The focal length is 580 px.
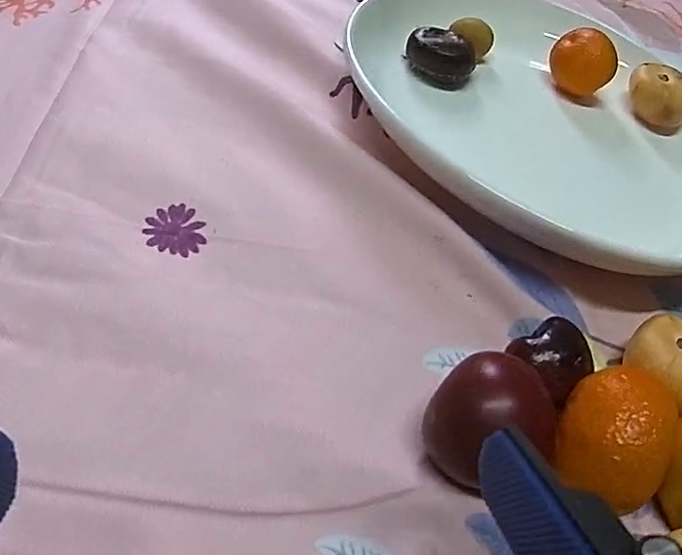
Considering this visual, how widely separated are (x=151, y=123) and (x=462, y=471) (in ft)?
0.68

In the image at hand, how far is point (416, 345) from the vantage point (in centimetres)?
20.3

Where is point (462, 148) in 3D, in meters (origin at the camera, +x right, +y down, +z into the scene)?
(0.061, -0.062, 0.273)

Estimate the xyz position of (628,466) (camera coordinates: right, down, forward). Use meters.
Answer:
(0.084, 0.053, 0.145)

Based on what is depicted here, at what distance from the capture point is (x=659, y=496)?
0.16 m

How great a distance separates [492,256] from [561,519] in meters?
0.15

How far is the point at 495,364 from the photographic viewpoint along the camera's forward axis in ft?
0.53

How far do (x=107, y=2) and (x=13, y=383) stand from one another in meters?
0.29

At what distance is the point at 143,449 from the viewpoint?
161 millimetres

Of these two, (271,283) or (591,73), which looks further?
(591,73)

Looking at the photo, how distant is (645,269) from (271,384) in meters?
0.15

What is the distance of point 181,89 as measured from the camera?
11.12 inches

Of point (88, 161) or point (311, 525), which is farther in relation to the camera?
point (88, 161)

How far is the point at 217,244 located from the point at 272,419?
76 millimetres

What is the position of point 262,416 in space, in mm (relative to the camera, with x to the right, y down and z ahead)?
(-24, 43, 175)

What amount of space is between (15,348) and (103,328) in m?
0.03

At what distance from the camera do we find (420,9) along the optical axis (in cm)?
33.4

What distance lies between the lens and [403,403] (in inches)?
7.34

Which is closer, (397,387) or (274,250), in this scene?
(397,387)

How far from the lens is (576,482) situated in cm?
15.2

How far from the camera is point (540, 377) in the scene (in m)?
0.17

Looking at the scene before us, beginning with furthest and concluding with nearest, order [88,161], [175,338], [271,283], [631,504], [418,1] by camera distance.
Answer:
1. [418,1]
2. [88,161]
3. [271,283]
4. [175,338]
5. [631,504]

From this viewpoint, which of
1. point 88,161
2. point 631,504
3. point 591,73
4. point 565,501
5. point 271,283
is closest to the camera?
point 565,501
